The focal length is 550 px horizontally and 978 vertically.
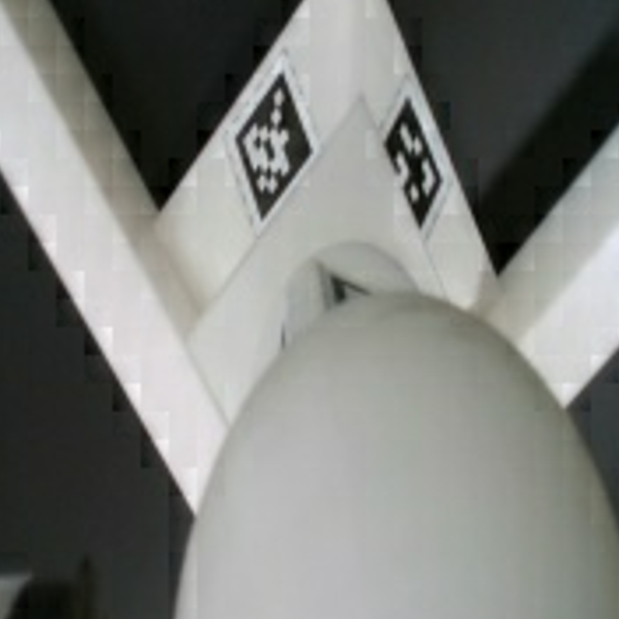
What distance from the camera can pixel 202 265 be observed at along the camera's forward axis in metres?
0.18

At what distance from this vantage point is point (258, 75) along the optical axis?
17.9 cm

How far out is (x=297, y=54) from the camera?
0.17 m

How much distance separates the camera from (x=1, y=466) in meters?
0.21

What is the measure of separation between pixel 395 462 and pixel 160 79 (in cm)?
15.1

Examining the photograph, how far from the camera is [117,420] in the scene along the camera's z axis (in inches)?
8.27

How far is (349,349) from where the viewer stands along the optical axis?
0.07 metres

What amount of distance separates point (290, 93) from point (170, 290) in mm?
52

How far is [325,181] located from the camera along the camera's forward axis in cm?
13.0

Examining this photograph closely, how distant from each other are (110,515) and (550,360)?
0.536ft

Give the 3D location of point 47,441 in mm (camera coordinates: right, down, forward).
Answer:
(-99, 28, 211)

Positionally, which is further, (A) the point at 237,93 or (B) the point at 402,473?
(A) the point at 237,93

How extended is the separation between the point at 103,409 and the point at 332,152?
0.402 ft

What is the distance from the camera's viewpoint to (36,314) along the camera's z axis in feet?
0.66

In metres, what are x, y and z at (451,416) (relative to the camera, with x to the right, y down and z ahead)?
(0.015, 0.007, 0.060)

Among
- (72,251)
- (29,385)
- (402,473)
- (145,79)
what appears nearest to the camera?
(402,473)

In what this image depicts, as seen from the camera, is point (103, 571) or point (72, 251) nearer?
point (72, 251)

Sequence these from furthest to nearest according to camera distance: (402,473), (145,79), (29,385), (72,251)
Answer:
(29,385) > (145,79) > (72,251) > (402,473)

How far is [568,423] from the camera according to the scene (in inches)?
2.70

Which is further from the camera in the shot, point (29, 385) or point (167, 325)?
point (29, 385)

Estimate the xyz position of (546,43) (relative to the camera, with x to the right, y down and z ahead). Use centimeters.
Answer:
(7.9, -5.0, 18.6)

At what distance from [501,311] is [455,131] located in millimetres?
38
